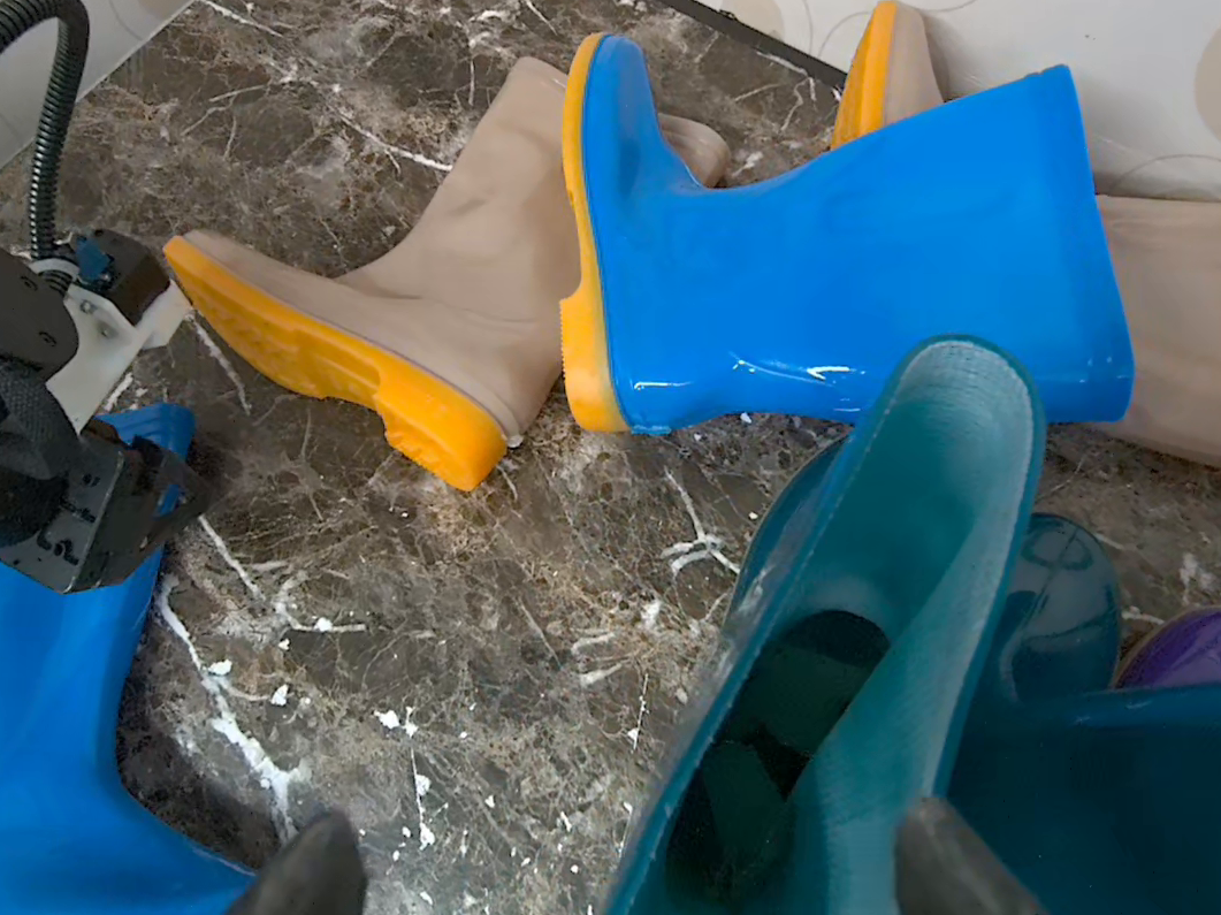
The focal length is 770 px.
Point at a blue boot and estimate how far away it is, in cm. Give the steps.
Position in the image: (756, 298)
Opposite edges: (579, 234), (1103, 238)
Apparent size = √((1103 − 579)² + (238 − 234)²) = 524 px
Physical size ≈ 26.0 cm
Distance = focal length × physical size ÷ apparent size = 770 × 26.0 ÷ 524 = 38.2 cm
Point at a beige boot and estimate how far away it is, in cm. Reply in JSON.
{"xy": [426, 336], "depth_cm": 42.9}
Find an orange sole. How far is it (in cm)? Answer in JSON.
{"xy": [319, 360], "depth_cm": 43.6}
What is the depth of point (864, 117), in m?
0.443
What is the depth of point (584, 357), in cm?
41.3
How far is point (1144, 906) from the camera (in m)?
0.179
